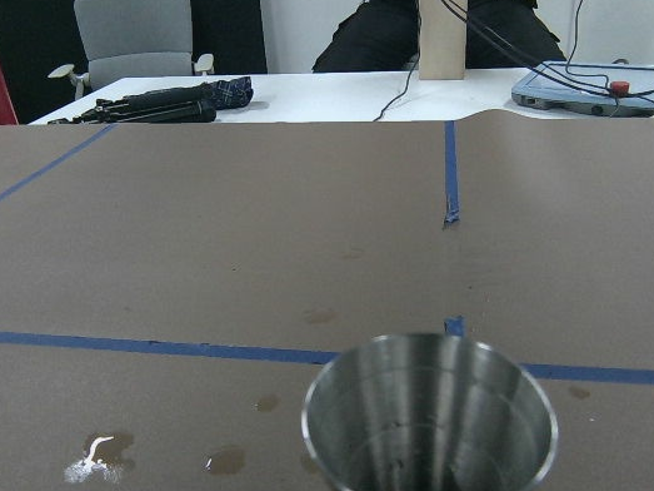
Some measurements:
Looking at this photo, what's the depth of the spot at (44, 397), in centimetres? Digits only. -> 29.5
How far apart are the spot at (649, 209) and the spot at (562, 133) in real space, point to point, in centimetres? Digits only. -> 17.3
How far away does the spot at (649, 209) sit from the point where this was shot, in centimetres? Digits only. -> 42.4
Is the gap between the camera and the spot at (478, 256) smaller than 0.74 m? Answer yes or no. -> yes
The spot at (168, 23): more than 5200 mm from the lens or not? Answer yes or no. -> no
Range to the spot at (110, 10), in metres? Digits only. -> 2.204
